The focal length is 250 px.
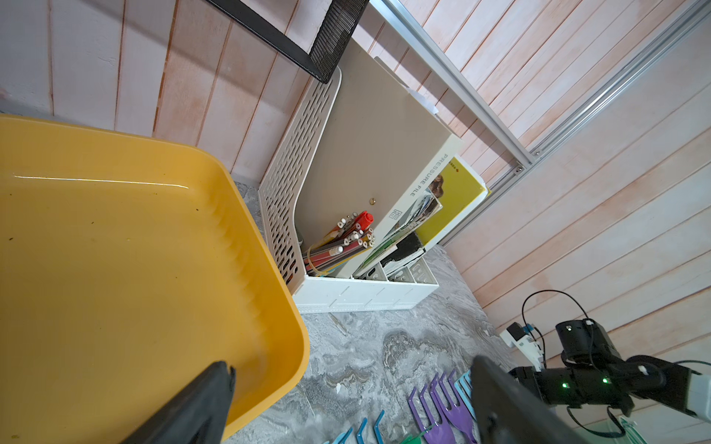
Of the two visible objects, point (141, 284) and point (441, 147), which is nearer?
point (441, 147)

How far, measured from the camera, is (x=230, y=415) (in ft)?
0.74

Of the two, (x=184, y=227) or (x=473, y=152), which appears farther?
(x=473, y=152)

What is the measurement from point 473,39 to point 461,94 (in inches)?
3.67

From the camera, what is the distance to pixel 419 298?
524 millimetres

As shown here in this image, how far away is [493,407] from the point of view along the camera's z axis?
3.17 inches

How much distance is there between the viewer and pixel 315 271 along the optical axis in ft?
1.03

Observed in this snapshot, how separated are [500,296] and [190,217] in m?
0.85

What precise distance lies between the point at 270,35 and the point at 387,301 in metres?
0.42

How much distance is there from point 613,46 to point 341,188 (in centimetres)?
77.5

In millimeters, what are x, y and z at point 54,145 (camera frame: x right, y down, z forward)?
(-343, -82, 277)

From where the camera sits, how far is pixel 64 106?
0.36 m

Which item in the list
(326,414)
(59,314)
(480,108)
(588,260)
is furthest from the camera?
(588,260)

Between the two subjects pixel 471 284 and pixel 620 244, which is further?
pixel 471 284

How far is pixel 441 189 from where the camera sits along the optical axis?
474 mm

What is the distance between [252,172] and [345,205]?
0.988 ft

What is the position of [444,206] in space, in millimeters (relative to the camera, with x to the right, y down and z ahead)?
(164, -26, 466)

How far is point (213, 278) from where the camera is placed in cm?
32.7

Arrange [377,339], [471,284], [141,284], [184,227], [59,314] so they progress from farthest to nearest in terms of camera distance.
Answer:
1. [471,284]
2. [377,339]
3. [184,227]
4. [141,284]
5. [59,314]

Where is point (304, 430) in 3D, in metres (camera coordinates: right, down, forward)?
(-0.059, 0.225, 0.282)

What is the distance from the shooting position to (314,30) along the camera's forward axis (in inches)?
16.35

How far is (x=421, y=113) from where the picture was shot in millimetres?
258

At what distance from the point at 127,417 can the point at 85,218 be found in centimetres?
21.6
